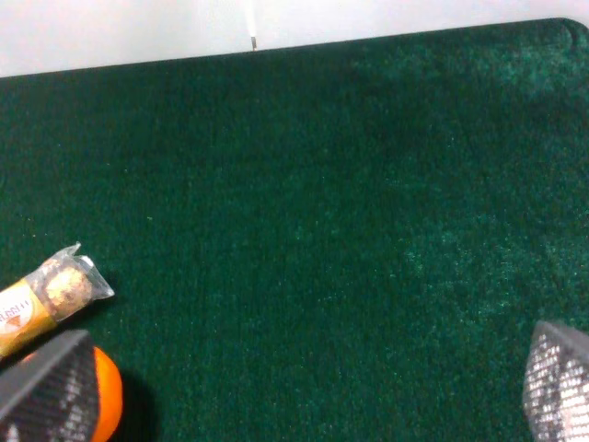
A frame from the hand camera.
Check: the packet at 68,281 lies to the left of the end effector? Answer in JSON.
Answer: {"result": true}
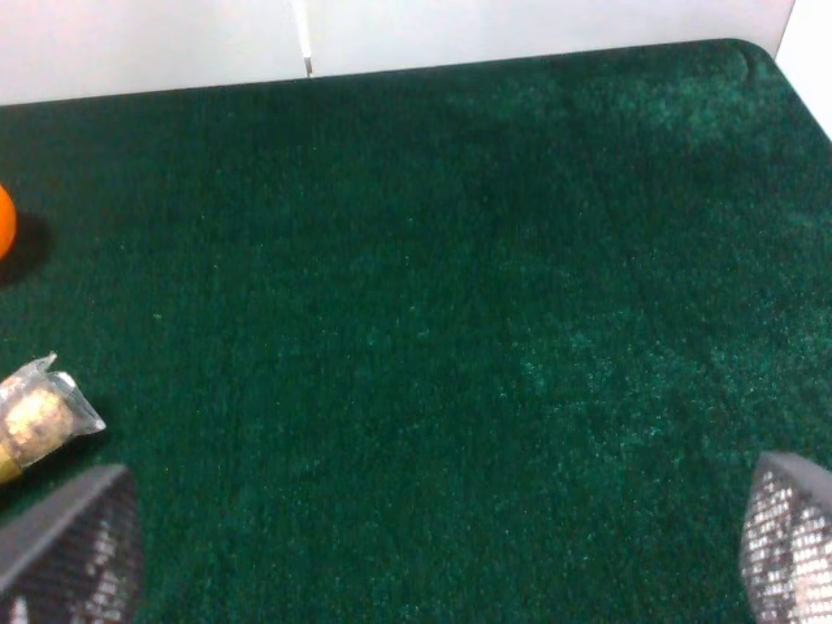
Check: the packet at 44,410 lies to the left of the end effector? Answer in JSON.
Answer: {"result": true}
